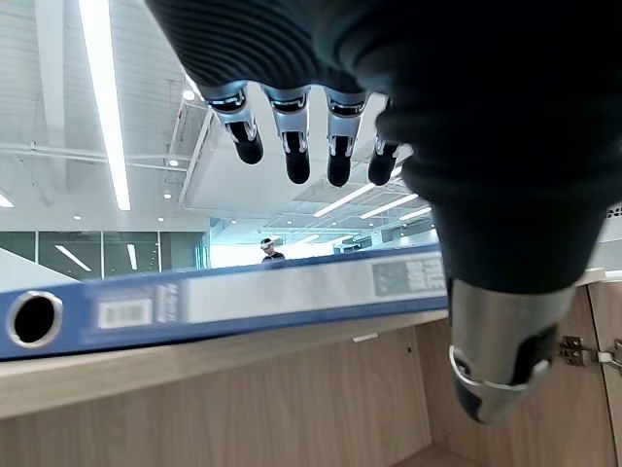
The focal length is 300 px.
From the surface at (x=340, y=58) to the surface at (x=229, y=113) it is 75 millimetres.
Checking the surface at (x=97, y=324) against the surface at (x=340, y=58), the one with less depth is the surface at (x=340, y=58).
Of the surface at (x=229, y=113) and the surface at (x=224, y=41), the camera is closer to the surface at (x=224, y=41).
